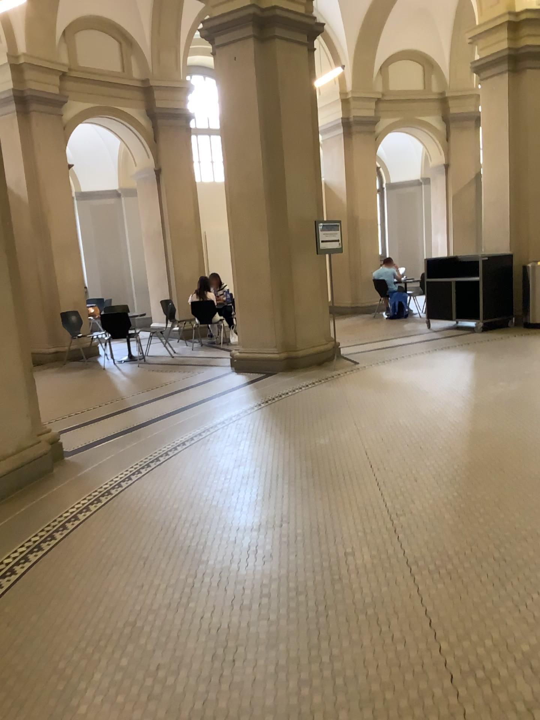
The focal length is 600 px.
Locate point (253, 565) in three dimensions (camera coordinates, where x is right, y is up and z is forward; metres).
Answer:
(-0.09, -0.99, 2.87)

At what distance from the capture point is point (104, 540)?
324 centimetres

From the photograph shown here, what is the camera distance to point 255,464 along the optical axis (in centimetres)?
425

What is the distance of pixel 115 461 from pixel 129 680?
8.19 feet

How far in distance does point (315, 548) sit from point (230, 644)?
789 millimetres

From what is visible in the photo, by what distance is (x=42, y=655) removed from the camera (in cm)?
231

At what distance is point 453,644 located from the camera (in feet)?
7.20

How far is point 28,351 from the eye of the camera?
453cm

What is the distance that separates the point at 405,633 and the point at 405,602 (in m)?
0.20

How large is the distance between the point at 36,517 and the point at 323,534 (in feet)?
5.76

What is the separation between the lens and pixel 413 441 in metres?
4.46

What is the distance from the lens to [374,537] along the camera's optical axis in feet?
9.98

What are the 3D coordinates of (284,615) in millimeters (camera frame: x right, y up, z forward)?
(53, -1051, 2449)

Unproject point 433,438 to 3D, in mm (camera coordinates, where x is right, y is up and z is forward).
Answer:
(1209, -603, 4488)

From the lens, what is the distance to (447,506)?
131 inches

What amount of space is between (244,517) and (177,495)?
1.93 feet

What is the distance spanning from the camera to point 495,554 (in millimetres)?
2789
